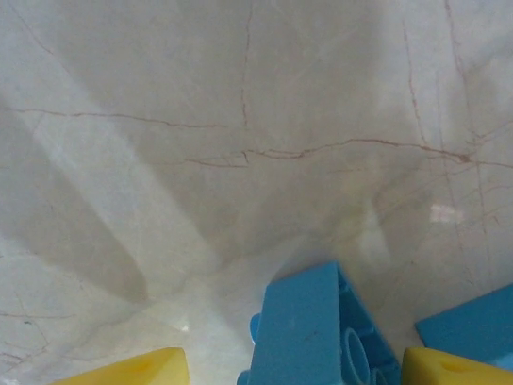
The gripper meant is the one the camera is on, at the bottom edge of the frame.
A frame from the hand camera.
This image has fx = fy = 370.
At what distance from the camera does the tilted blue brick at x=306, y=344 appear?
Answer: 2.7 inches.
Sideways and up-down adjustment to point the claw at the tilted blue brick at x=306, y=344?
Answer: Right 0.1 inches, then up 0.9 inches.
